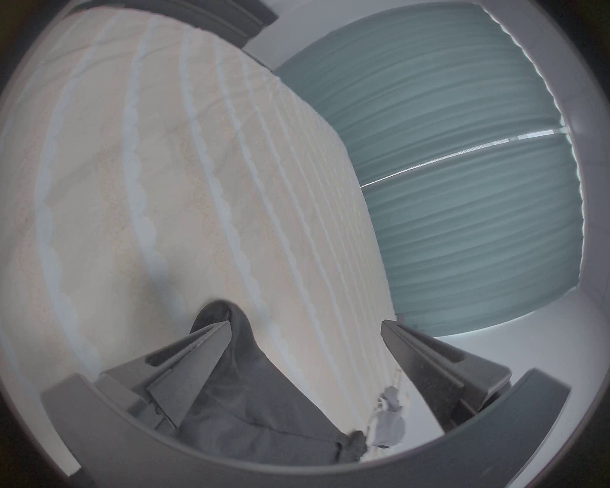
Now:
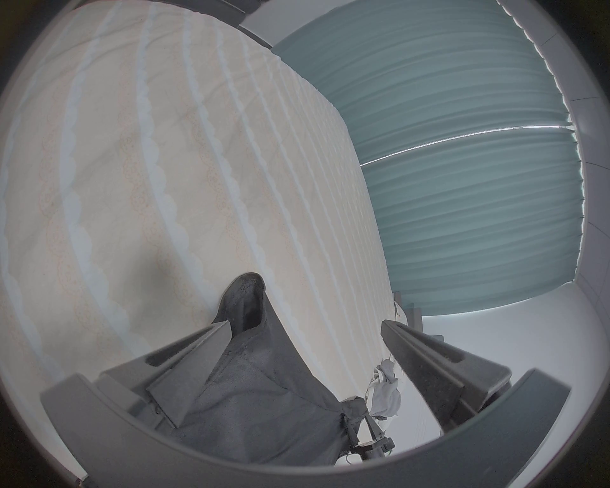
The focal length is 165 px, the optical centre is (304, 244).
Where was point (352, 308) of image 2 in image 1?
[355, 337]
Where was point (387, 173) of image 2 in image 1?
[387, 194]
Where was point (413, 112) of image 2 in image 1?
[411, 133]
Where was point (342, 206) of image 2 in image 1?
[343, 229]
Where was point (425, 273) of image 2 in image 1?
[428, 294]
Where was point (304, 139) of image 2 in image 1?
[304, 160]
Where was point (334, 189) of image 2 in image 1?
[335, 211]
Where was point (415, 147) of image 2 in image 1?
[414, 167]
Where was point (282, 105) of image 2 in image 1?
[282, 125]
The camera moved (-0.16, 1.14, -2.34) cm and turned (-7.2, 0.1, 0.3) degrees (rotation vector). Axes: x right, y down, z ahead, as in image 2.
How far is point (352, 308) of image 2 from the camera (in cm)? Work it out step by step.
In image 1: (355, 337)
Lens distortion: too large to triangulate
Depth: about 42.5 cm
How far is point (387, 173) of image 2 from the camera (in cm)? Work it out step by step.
In image 1: (387, 194)
Lens distortion: too large to triangulate
Depth: about 122.1 cm
